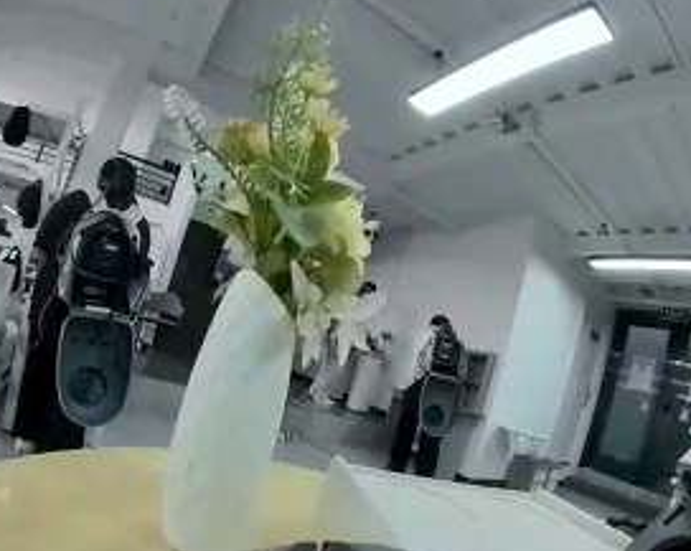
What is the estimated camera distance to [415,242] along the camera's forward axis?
16.676 feet

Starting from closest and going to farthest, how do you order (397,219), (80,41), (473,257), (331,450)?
(80,41), (331,450), (473,257), (397,219)

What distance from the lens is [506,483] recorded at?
3509mm

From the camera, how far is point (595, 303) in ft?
15.168

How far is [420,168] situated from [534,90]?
1.378 m

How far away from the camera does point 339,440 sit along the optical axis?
372.8 centimetres

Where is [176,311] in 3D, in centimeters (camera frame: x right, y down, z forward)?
(-214.1, 40.1, 460.2)

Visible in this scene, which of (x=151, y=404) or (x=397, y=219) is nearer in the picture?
(x=151, y=404)

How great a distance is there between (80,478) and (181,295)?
4.878 metres

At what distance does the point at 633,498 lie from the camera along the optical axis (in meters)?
3.395

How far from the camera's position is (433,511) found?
0.242 metres

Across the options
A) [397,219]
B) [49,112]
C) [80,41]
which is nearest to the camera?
[49,112]

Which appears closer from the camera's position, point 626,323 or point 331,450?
point 331,450

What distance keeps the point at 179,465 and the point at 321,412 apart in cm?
377.2

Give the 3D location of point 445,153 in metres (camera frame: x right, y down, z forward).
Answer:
(0.893, -1.108, 3.445)

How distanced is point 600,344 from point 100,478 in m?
5.844

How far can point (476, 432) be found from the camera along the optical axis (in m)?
3.439

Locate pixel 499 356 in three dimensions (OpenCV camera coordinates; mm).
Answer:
(1536, 766, 3621)

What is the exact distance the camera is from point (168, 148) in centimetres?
461.7

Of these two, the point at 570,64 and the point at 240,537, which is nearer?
the point at 240,537

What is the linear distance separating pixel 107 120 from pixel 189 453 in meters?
3.286

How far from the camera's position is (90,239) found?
1.361 m

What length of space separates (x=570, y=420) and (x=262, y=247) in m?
5.369
